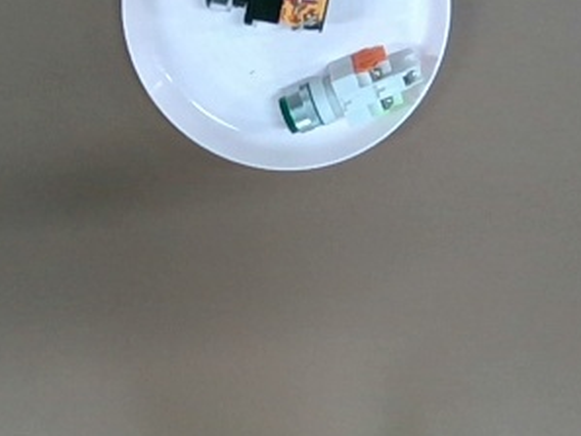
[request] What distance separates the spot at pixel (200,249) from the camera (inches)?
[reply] Approximately 20 in.
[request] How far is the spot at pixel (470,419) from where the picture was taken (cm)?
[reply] I'd estimate 58 cm.
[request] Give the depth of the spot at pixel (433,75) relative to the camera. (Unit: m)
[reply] It's 0.44 m away.
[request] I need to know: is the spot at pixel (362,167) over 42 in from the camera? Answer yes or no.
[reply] No
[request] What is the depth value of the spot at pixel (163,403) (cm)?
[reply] Around 58 cm.
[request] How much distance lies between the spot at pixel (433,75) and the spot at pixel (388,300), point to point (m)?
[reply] Estimated: 0.17 m.
